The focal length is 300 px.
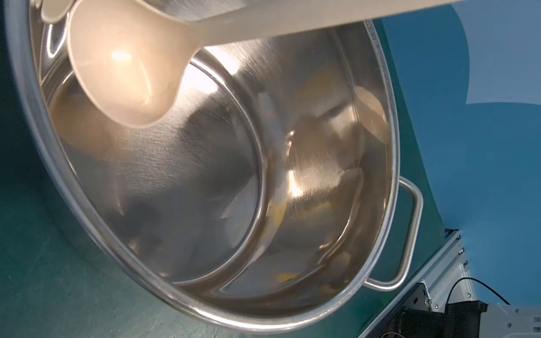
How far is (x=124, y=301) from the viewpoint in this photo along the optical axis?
0.24 m

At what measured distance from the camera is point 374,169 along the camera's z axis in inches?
10.99

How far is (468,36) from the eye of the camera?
0.61 meters

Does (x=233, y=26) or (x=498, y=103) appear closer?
(x=233, y=26)

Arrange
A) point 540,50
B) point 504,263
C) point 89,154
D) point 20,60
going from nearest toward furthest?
point 20,60
point 89,154
point 540,50
point 504,263

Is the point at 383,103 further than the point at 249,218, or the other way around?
the point at 249,218

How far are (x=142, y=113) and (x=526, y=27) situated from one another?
0.63 m

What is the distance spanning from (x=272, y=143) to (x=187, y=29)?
193 millimetres

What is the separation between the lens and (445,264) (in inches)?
25.78

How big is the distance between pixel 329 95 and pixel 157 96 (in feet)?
0.54

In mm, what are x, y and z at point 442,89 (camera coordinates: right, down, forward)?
(332, -141, 653)

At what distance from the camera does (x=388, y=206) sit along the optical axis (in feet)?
0.83

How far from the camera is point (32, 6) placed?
0.11 metres

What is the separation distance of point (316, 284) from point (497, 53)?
1.877 feet

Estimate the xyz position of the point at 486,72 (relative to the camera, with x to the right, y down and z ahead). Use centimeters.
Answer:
(37.9, -15.5, 60.4)

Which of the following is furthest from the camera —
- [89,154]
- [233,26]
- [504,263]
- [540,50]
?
[504,263]

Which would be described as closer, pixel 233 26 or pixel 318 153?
pixel 233 26

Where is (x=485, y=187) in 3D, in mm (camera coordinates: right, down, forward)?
(425, 40, 652)

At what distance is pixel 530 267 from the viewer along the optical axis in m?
0.64

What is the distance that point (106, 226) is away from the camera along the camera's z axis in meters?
0.09

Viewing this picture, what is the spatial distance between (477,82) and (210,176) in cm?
54.9

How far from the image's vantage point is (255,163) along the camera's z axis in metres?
0.37

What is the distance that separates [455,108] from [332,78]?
0.47 meters
